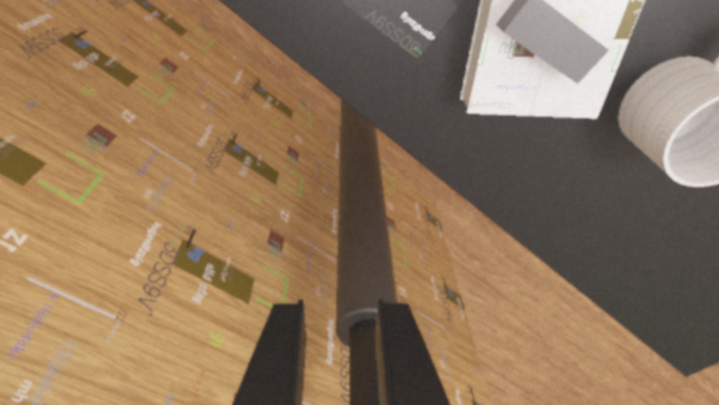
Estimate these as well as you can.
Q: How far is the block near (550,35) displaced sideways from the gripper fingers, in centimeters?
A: Right 16.3 centimeters
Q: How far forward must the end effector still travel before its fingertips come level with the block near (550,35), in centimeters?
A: 27.5 centimeters
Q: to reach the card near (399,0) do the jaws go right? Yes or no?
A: Yes
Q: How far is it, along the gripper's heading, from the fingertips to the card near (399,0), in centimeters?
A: 33.1 centimeters
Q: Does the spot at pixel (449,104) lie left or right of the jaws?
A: Right
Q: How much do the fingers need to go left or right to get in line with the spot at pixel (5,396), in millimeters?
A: Left 306 millimeters
